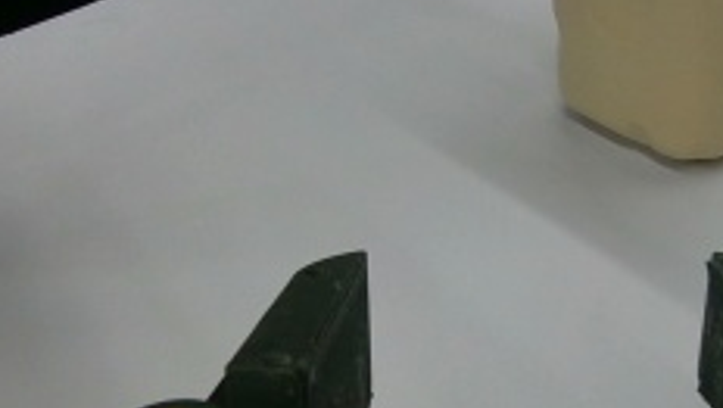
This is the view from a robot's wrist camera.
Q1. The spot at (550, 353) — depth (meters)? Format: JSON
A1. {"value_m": 0.185}

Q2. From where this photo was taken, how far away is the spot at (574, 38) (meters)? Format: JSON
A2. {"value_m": 0.241}

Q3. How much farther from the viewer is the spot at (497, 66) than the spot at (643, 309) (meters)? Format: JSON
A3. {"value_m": 0.132}

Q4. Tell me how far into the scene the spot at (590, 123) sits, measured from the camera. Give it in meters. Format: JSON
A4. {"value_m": 0.268}

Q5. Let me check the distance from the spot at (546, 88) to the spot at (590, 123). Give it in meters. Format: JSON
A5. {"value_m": 0.035}

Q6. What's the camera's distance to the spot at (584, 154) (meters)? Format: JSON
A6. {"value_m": 0.253}

